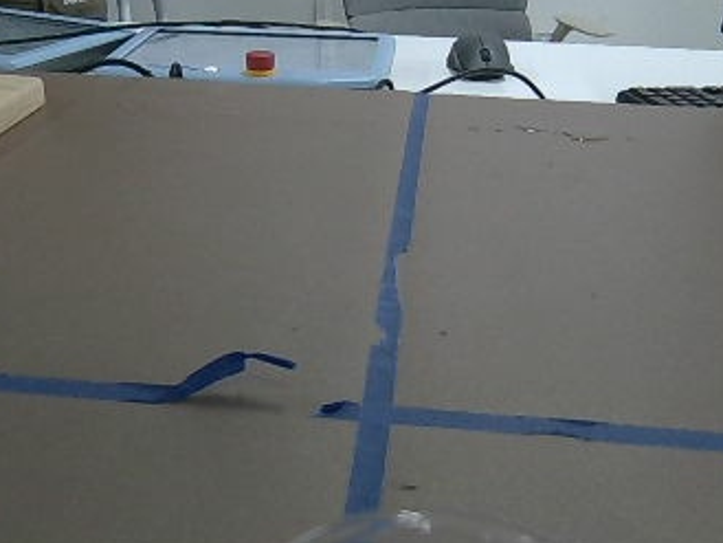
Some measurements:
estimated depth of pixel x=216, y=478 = 29cm
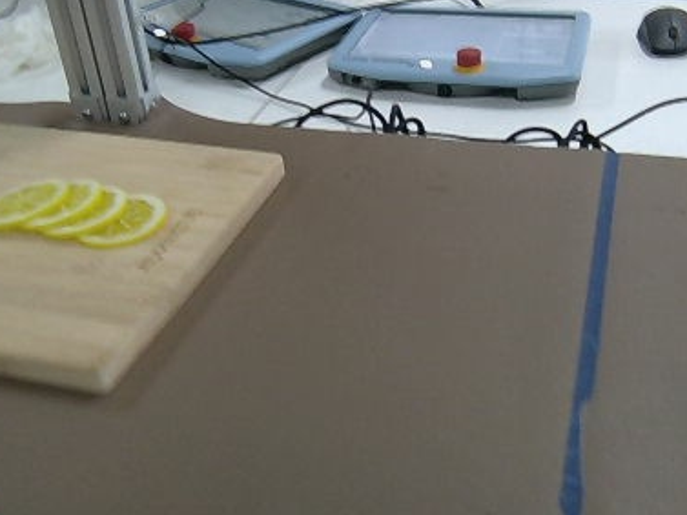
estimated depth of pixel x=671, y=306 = 44cm
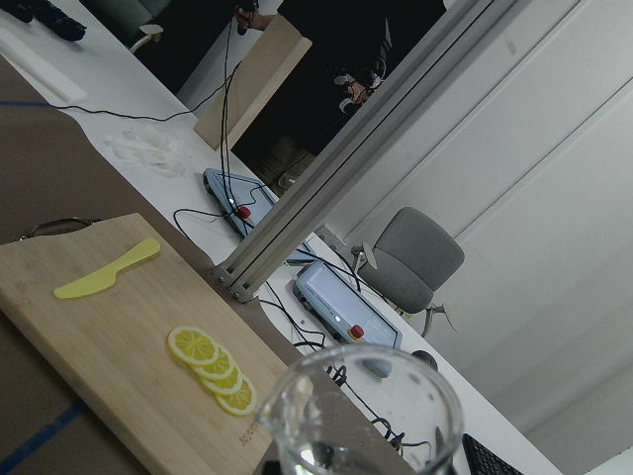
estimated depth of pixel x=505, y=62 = 220cm
